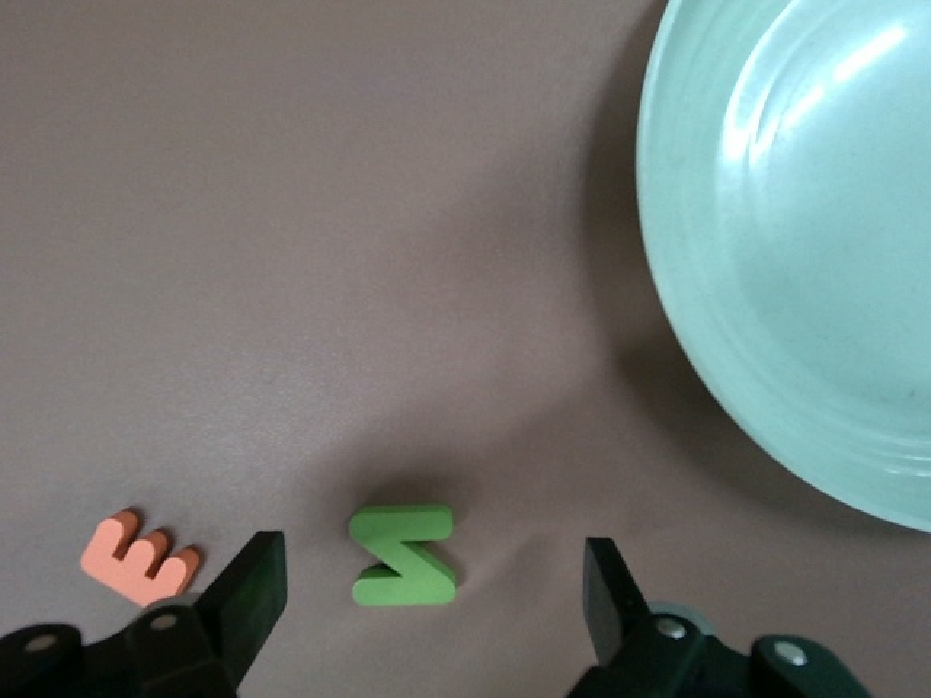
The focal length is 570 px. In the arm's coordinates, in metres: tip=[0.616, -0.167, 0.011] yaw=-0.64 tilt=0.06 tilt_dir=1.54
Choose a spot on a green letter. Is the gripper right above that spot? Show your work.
Green letter: pixel (412, 578)
Spot straight below the gripper: (438, 550)
Error right in the image ~ -0.008 m
Error up in the image ~ -0.007 m
Image right, in the arm's axes = (cos(yaw), sin(yaw)) = (cos(-0.64), sin(-0.64)) = (0.802, -0.597)
Image up, in the arm's axes = (-sin(yaw), cos(yaw)) = (0.597, 0.802)
Move = error right * image right + error up * image up = -0.008 * (0.802, -0.597) + (-0.007) * (0.597, 0.802) = (-0.011, -0.001) m
Goal = tip + move = (0.616, -0.167) + (-0.011, -0.001) = (0.605, -0.168) m
Length of the move = sqrt((-0.011)**2 + (-0.001)**2) = 0.011 m
Lined up (within 0.02 m)? 0.011 < 0.02, so yes
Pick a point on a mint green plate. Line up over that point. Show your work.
Mint green plate: pixel (783, 138)
Spot straight below the gripper: (438, 550)
Error right in the image ~ 0.105 m
Error up in the image ~ 0.124 m
Image right, in the arm's axes = (cos(yaw), sin(yaw)) = (cos(-0.64), sin(-0.64)) = (0.802, -0.597)
Image up, in the arm's axes = (-sin(yaw), cos(yaw)) = (0.597, 0.802)
Move = error right * image right + error up * image up = 0.105 * (0.802, -0.597) + 0.124 * (0.597, 0.802) = (0.158, 0.037) m
Goal = tip + move = (0.616, -0.167) + (0.158, 0.037) = (0.774, -0.130) m
Length of the move = sqrt(0.158**2 + 0.037**2) = 0.162 m
Lined up before the move (within 0.02 m)? 0.162 >= 0.02, so no
